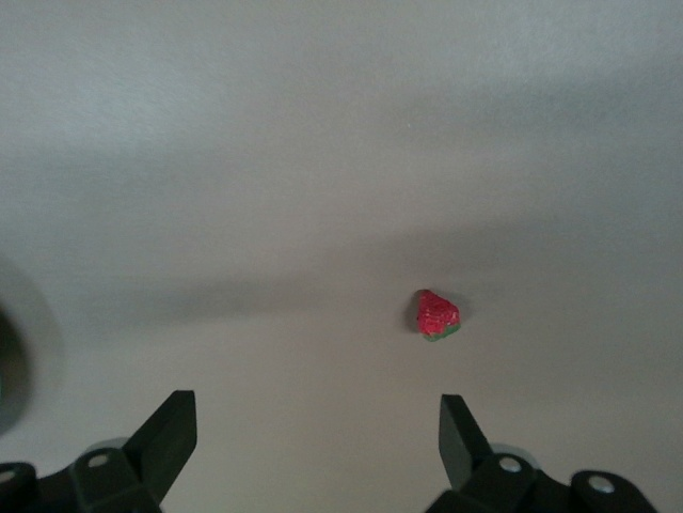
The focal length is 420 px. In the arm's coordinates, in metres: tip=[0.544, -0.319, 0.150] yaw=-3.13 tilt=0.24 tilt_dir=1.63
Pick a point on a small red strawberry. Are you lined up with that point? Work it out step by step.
Small red strawberry: at (438, 314)
Spot straight below the gripper: (328, 277)
Gap right in the image ≈ 0.080 m
Gap up in the image ≈ -0.022 m
Image right, in the arm's axes = (cos(yaw), sin(yaw)) = (cos(-3.13), sin(-3.13)) = (-1.000, -0.012)
Image up, in the arm's axes = (-sin(yaw), cos(yaw)) = (0.012, -1.000)
Move = gap right × image right + gap up × image up = 0.080 × (-1.000, -0.012) + (-0.022) × (0.012, -1.000) = (-0.080, 0.021) m
Goal = tip + move = (0.544, -0.319) + (-0.080, 0.021) = (0.464, -0.298) m
Distance to move = √((-0.080)² + 0.021²) = 0.083 m
Lined up (within 0.02 m)? 0.083 ≥ 0.02, so no
